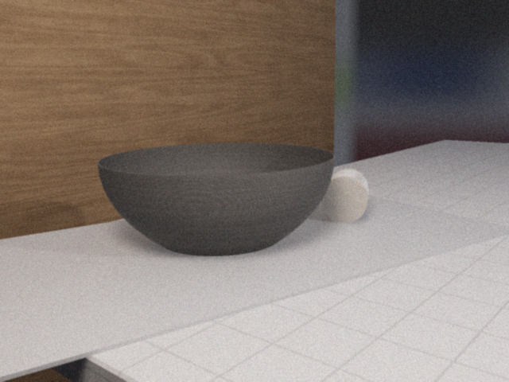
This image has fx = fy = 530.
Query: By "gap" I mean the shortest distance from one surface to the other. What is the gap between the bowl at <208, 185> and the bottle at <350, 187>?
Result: around 2cm
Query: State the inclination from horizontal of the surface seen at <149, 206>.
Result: around 68 deg
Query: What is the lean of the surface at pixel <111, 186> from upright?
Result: around 12 deg
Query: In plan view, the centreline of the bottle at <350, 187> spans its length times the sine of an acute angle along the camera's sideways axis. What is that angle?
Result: around 14 deg
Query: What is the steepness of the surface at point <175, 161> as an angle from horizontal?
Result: around 78 deg
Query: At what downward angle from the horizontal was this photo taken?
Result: around 12 deg
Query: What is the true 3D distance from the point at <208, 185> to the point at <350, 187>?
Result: around 22cm
